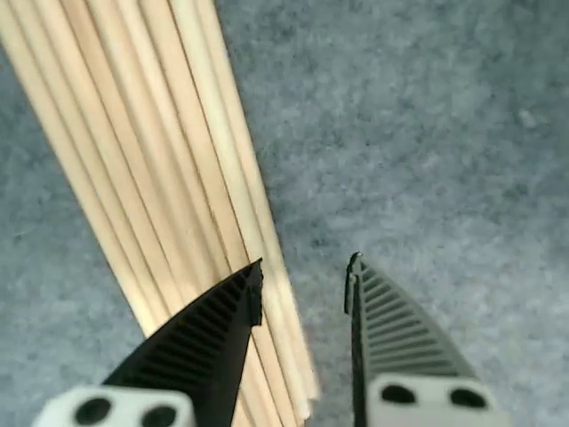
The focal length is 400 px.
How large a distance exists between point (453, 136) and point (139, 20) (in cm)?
8.8

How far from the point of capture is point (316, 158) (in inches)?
4.57

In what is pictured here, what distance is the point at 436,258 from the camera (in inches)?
5.08

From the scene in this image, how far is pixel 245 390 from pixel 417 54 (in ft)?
0.405

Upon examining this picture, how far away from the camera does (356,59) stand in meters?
0.105

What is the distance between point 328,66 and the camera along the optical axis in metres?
0.106

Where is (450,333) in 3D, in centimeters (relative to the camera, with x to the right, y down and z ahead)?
(5.8, 4.2, 14.1)

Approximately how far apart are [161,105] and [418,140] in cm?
7.1

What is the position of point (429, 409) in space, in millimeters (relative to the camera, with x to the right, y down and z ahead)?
(25, 34, 70)

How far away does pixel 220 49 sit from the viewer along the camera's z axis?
10.3 cm

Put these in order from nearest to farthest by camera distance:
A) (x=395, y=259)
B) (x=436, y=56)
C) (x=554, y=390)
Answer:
(x=436, y=56) < (x=395, y=259) < (x=554, y=390)

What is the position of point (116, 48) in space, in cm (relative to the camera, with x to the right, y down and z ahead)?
(-4.2, -4.2, 10.2)

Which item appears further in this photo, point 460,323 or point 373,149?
point 460,323

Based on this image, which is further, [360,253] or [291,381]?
[291,381]

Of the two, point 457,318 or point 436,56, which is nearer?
point 436,56

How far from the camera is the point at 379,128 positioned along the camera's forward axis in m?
0.112

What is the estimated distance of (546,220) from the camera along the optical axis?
12.3 cm

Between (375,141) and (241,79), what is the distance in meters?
0.041

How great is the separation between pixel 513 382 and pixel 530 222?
0.067 metres

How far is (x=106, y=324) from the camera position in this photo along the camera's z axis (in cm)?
14.3

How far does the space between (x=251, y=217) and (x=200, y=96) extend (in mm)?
37

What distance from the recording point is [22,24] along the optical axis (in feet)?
0.336

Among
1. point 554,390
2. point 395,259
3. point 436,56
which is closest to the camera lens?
point 436,56
